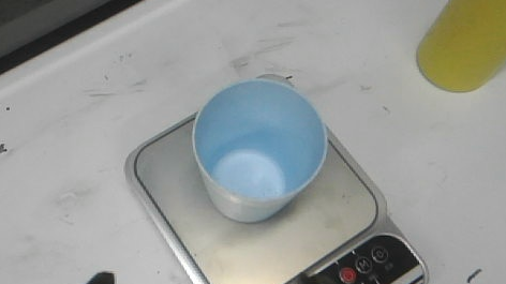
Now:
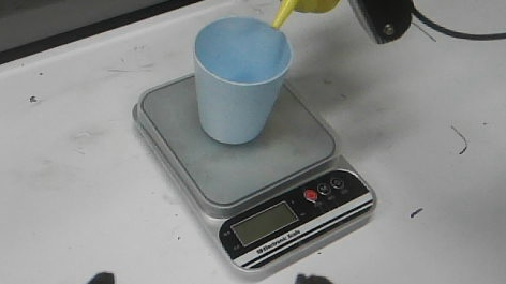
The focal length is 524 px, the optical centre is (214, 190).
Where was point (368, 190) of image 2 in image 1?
[418, 261]
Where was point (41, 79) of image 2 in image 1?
[9, 117]
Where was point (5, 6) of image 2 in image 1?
out of view
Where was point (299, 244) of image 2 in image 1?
out of view
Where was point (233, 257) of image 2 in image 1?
out of view
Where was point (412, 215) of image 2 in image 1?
[468, 280]
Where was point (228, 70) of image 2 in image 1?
[240, 129]
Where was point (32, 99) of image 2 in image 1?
[1, 148]
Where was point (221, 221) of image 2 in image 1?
out of view
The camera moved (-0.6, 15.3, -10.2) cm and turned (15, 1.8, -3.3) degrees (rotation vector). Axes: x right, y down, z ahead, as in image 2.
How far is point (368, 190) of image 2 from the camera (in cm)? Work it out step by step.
Match in image 1: (418, 261)
Lens distortion: small
Without the rotation = (418, 261) rotated by (-15, -1.8, 3.3) degrees = (405, 420)
Parallax in y = 420 - 190 = 230 px
Pixels from centre = 420 - 190 = 230 px
Depth = (focal length · move down - pixels from centre · move ahead) / parallax = (524 · 15.3 - 230 · (-10.2)) / 230 = (8017.2 - (-2346)) / 230 = 10363.2 / 230 = 45.1 cm
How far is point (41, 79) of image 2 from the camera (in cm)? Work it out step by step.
Match in image 1: (9, 117)
Lens distortion: small
Without the rotation = (9, 117) rotated by (-15, -1.8, 3.3) degrees = (-9, 243)
Parallax in y = 243 - 79 = 164 px
Pixels from centre = 243 - 190 = 53 px
Depth = (focal length · move down - pixels from centre · move ahead) / parallax = (524 · 15.3 - 53 · (-10.2)) / 164 = (8017.2 - (-540.6)) / 164 = 8557.8 / 164 = 52.2 cm
